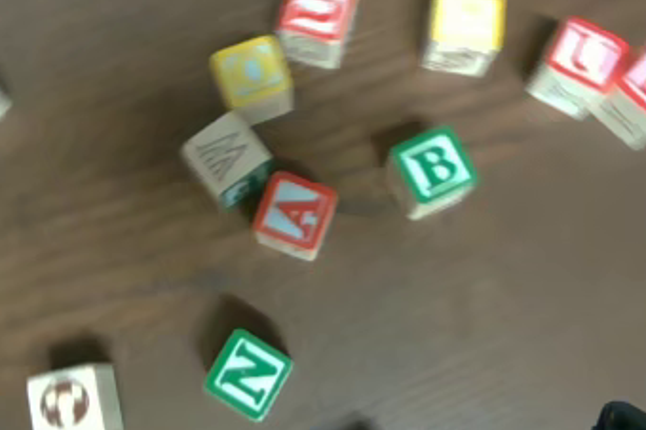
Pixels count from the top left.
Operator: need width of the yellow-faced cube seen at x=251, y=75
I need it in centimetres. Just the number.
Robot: 3.3
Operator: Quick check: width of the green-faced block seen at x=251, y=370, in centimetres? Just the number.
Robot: 3.0
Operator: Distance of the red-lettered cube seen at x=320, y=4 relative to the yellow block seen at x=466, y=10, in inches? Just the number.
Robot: 2.8
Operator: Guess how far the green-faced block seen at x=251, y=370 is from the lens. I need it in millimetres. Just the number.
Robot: 262
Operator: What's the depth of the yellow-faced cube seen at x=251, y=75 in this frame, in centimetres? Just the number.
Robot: 29.1
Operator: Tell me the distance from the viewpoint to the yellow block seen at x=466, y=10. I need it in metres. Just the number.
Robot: 0.295
